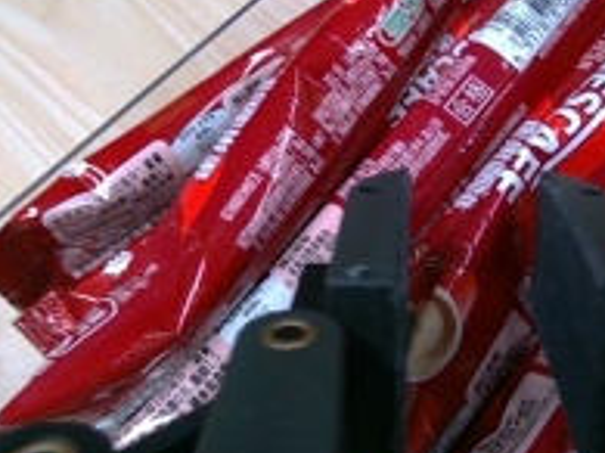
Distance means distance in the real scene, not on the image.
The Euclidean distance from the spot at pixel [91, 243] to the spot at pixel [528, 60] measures 3.5 in.
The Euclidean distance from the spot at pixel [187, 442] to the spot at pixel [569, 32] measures 4.2 in.
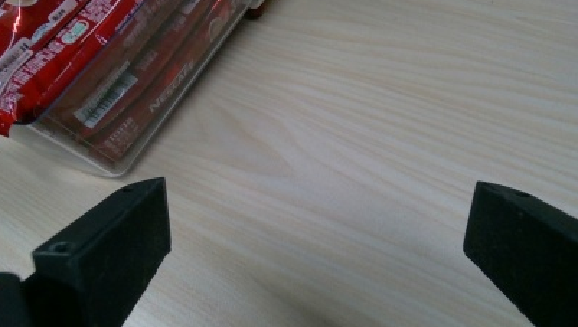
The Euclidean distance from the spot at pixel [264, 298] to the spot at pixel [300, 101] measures 4.5 in.
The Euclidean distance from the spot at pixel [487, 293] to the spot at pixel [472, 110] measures 4.1 in.
